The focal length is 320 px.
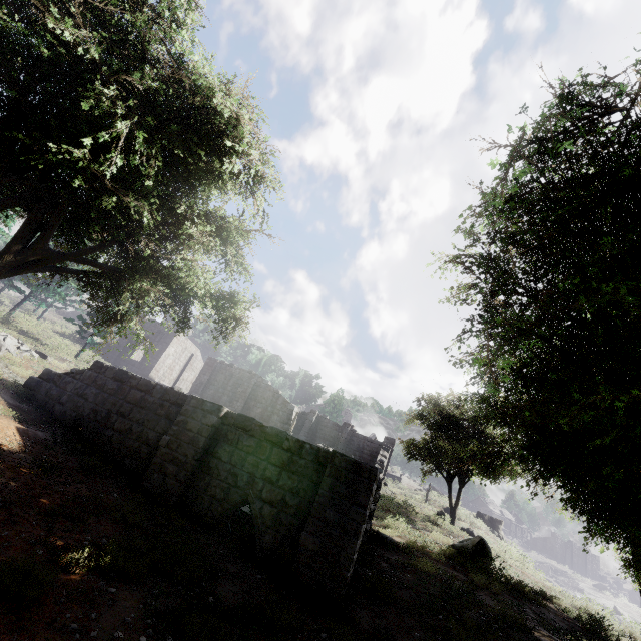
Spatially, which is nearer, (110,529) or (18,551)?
(18,551)

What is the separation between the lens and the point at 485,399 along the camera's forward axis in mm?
6848

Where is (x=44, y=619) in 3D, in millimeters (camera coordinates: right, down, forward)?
(-3491, 3782, 4055)

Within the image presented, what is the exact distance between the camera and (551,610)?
11.3 m

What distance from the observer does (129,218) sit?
7801 mm

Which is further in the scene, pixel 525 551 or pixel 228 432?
pixel 525 551

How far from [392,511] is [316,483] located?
12172 mm

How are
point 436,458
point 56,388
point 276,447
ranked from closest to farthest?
point 276,447 < point 56,388 < point 436,458

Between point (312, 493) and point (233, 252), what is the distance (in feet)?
24.5

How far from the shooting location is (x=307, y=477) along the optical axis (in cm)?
891

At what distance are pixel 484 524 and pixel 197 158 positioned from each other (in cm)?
3464

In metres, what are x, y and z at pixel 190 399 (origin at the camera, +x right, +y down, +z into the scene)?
(-4.17, 2.53, 10.31)

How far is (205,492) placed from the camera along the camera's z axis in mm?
9180

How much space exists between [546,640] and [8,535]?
463 inches

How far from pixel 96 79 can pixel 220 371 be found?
3046 centimetres

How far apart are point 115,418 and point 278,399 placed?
2100 cm

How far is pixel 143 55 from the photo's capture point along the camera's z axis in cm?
641

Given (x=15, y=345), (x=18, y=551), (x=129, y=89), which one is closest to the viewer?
(x=18, y=551)

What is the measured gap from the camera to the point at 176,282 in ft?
29.6

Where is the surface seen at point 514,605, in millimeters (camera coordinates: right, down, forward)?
(6080, 8939, 10055)

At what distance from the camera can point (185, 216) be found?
8.31 m

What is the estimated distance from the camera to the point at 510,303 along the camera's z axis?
5.73m

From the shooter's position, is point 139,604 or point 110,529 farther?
point 110,529
